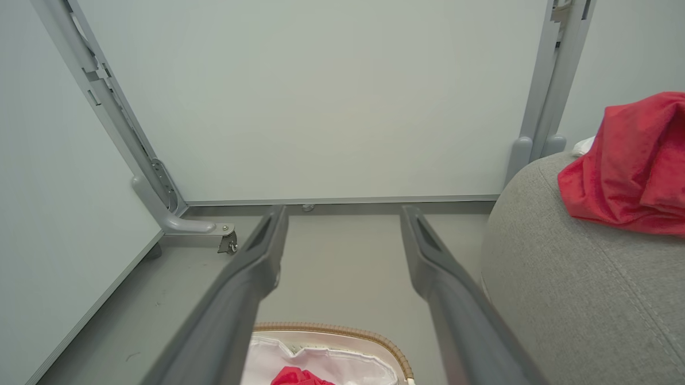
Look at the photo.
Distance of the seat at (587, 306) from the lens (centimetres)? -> 23.1
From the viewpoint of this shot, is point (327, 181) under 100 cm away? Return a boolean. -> True
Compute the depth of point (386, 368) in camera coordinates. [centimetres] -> 36.3
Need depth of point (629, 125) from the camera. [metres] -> 0.219
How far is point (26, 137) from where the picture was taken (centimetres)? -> 43.5
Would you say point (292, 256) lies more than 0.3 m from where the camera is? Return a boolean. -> True
